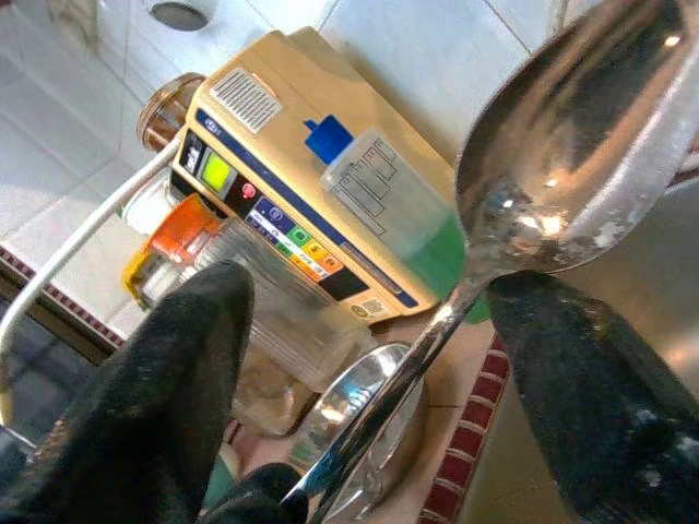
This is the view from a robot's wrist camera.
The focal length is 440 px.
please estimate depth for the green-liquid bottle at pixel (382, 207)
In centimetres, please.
31.8 cm
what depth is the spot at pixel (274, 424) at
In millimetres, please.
476 mm
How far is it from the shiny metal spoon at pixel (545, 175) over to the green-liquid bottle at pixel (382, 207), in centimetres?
22.1 cm
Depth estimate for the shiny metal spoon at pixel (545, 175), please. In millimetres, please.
98 mm
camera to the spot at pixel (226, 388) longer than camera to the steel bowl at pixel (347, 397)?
No
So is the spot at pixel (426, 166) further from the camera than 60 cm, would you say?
No
